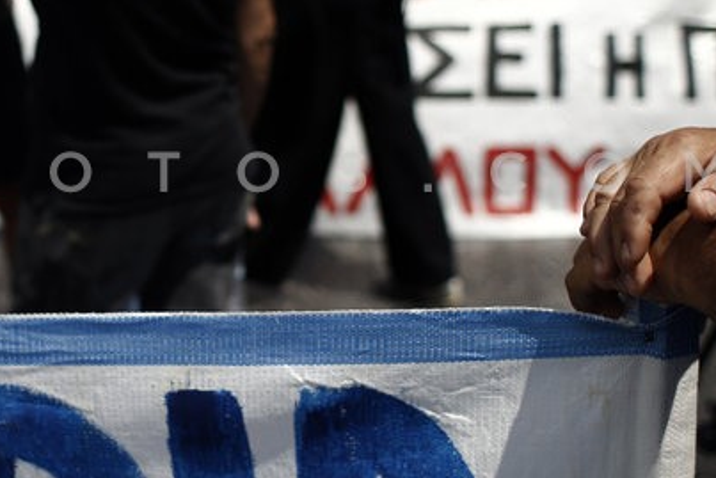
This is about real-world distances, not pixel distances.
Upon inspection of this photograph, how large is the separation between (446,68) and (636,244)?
3.26m

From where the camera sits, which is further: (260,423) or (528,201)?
(528,201)

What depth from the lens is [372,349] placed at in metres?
1.34

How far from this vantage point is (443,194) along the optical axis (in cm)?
437

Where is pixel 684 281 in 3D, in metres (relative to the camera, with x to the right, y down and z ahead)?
(0.29, 0.04, 1.12)

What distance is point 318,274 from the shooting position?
13.2 ft

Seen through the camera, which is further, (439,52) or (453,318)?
(439,52)

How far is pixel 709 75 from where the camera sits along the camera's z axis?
4320 millimetres

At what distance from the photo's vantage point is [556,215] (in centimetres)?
438

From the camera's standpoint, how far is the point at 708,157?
45.5 inches

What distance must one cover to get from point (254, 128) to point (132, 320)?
97.4 inches

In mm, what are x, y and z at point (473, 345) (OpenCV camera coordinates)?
(123, 116, 1345)

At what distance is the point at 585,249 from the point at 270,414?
15.3 inches

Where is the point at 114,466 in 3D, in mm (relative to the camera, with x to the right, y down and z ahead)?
(-284, 266, 1371)

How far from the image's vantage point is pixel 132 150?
7.55 ft

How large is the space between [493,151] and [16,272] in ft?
7.39

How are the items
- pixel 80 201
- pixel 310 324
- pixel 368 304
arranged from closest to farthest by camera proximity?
pixel 310 324 → pixel 80 201 → pixel 368 304

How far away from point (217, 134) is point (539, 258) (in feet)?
6.63

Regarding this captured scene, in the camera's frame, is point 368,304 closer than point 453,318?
No

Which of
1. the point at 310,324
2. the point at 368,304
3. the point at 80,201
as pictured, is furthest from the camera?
the point at 368,304

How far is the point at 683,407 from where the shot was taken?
1.33 metres

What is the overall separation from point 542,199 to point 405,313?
10.1ft

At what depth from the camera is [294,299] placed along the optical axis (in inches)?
151
